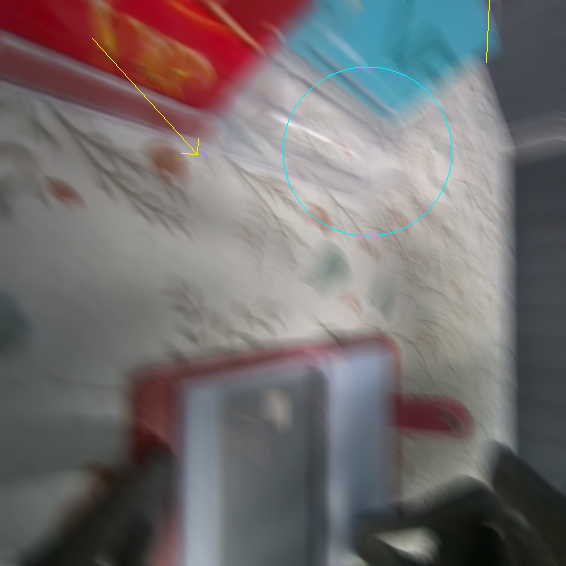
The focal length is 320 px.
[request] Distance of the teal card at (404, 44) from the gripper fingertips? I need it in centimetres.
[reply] Around 14.9 centimeters, I'd say.
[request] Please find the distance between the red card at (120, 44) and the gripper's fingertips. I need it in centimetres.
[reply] Distance is 11.5 centimeters.
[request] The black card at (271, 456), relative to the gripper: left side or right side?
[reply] Left, judging by the image.
